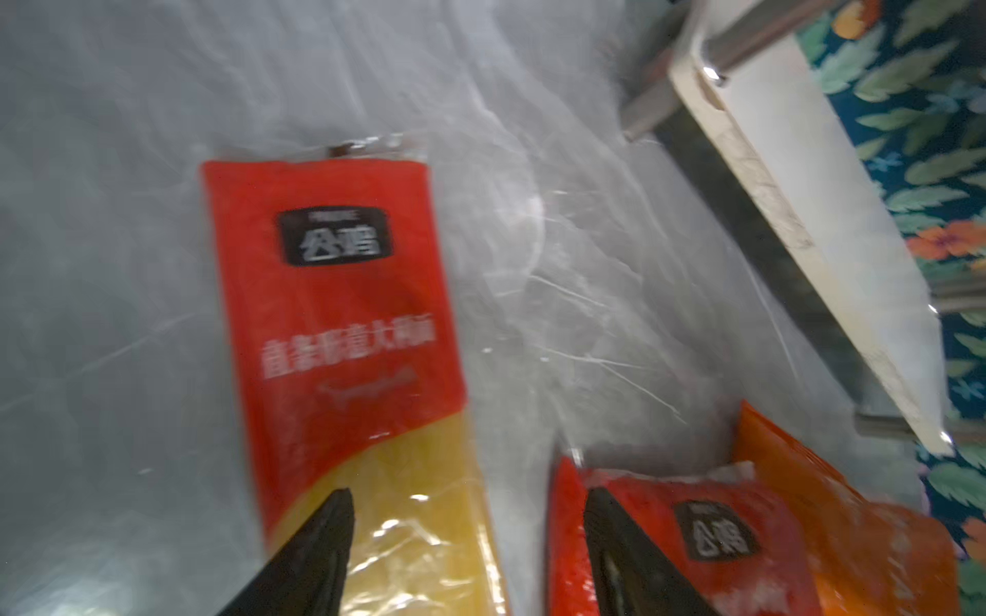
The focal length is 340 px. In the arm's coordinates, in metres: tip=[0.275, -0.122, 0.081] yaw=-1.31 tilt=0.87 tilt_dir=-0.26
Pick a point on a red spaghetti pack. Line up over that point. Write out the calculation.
Red spaghetti pack: at (326, 240)
Going straight down, the gripper lands at: (415, 475)
Error right in the image ≈ -0.041 m
Error up in the image ≈ 0.082 m
Image right, in the arm's axes = (cos(yaw), sin(yaw)) = (cos(-1.31), sin(-1.31)) = (0.258, -0.966)
Image up, in the arm's axes = (-sin(yaw), cos(yaw)) = (0.966, 0.258)
Move = error right * image right + error up * image up = -0.041 * (0.258, -0.966) + 0.082 * (0.966, 0.258) = (0.069, 0.061) m
New position = tip + move = (0.275, -0.122) + (0.069, 0.061) = (0.344, -0.061) m
Distance to move = sqrt(0.069^2 + 0.061^2) = 0.092 m
Lined up already (within 0.02 m)? 0.092 >= 0.02, so no
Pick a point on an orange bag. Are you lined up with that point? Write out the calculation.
Orange bag: at (881, 561)
Going straight down, the gripper lands at: (415, 475)
Error right in the image ≈ 0.316 m
Error up in the image ≈ -0.071 m
Image right, in the arm's axes = (cos(yaw), sin(yaw)) = (cos(-1.31), sin(-1.31)) = (0.258, -0.966)
Image up, in the arm's axes = (-sin(yaw), cos(yaw)) = (0.966, 0.258)
Move = error right * image right + error up * image up = 0.316 * (0.258, -0.966) + (-0.071) * (0.966, 0.258) = (0.013, -0.324) m
New position = tip + move = (0.275, -0.122) + (0.013, -0.324) = (0.288, -0.446) m
Distance to move = sqrt(0.013^2 + (-0.324)^2) = 0.324 m
Lined up (within 0.02 m)? 0.324 >= 0.02, so no
